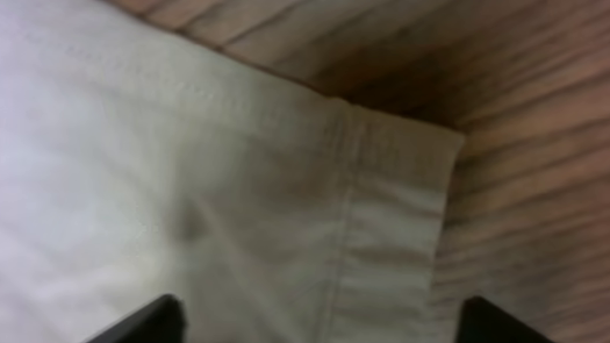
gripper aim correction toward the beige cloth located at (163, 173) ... left 4.9 centimetres / up 2.4 centimetres
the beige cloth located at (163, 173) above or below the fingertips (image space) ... above
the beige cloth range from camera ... 11.6 centimetres
